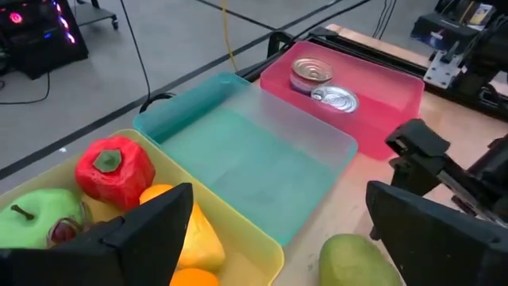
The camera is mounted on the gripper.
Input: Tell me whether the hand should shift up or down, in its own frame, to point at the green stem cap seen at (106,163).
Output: Down.
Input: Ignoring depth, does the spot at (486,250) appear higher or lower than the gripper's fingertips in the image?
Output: Lower.
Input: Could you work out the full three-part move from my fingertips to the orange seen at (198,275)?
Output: Left 62 mm, then down 134 mm, then forward 81 mm.
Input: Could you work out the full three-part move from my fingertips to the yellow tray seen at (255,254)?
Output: Left 11 mm, then down 149 mm, then forward 123 mm.
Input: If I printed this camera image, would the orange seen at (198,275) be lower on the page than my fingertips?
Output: Yes.
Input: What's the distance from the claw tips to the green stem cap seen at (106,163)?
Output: 234 mm.
